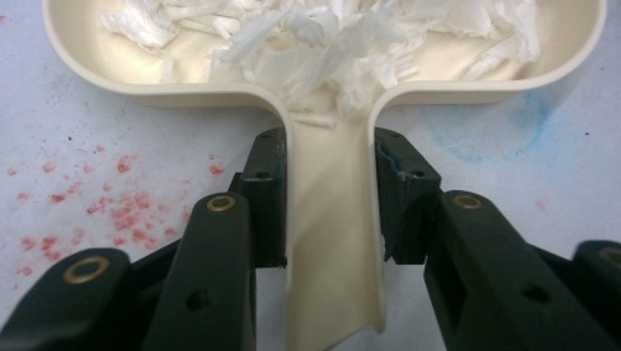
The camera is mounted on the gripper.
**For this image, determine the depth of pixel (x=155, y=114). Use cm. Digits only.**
11

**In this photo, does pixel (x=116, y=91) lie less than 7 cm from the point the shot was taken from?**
No

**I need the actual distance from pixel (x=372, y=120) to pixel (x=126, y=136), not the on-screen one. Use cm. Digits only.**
9

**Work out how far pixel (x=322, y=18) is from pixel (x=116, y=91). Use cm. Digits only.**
6

